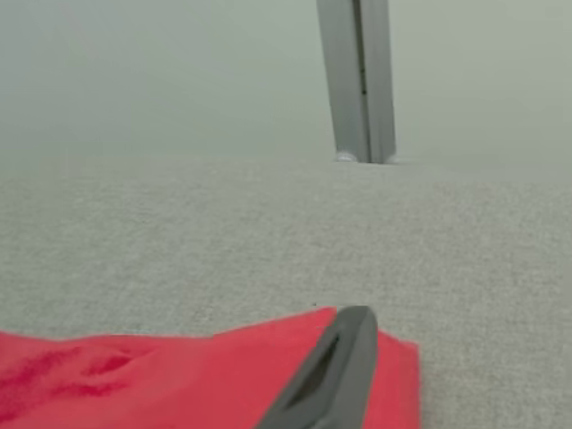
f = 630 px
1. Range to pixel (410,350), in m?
Around 0.260 m.
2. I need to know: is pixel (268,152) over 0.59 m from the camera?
Yep
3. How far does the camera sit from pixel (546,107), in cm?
Somewhere near 69.4 cm.
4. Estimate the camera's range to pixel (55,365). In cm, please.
I'd say 27.3 cm.
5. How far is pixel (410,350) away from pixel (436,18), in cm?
52.9 cm
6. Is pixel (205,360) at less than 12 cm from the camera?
Nope
